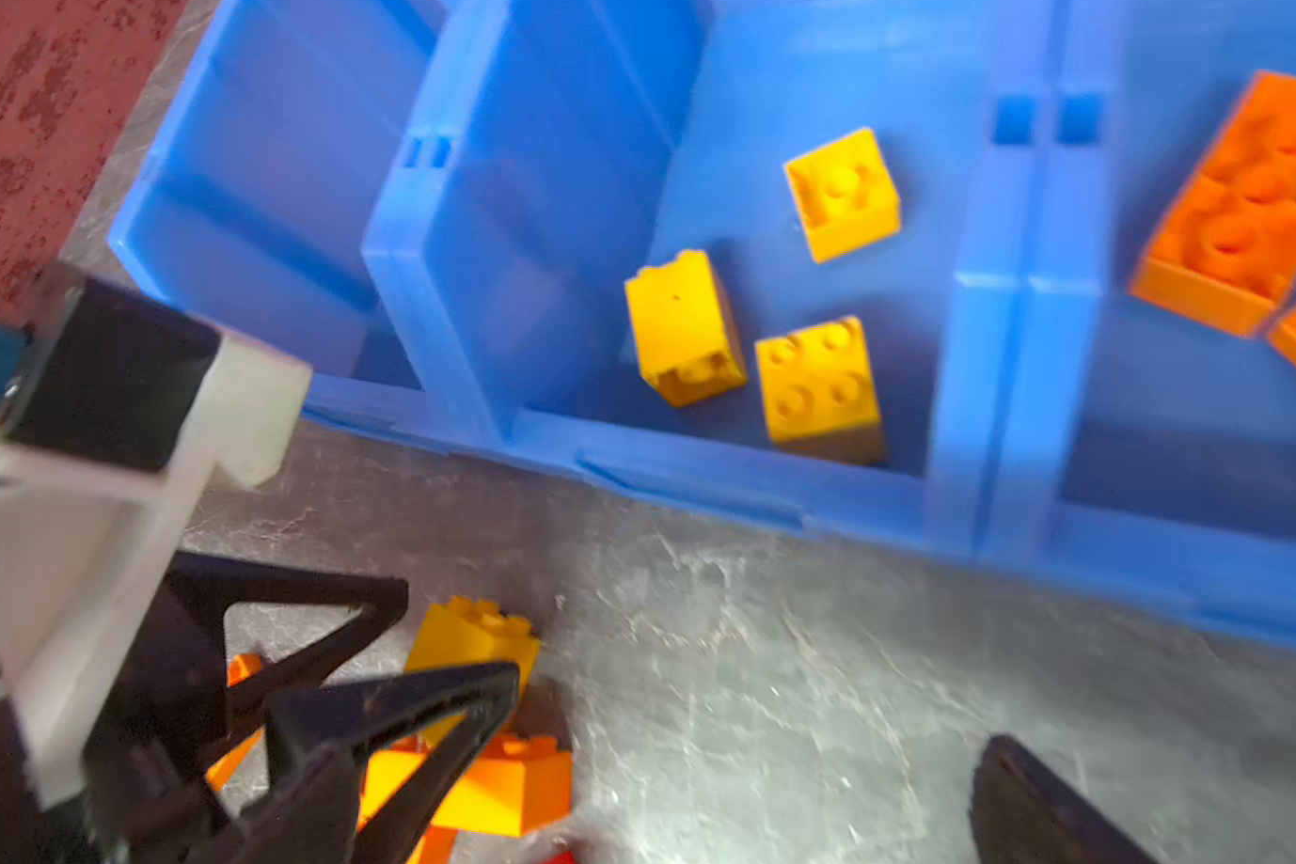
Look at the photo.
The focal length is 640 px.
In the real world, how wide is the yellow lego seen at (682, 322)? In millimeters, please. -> Roughly 35 mm.
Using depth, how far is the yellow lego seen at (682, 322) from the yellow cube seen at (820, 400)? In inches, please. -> 2.3 in
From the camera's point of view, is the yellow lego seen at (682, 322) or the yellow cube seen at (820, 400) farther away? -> I'd go with the yellow lego.
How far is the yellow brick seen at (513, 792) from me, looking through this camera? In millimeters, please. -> Approximately 200 mm.
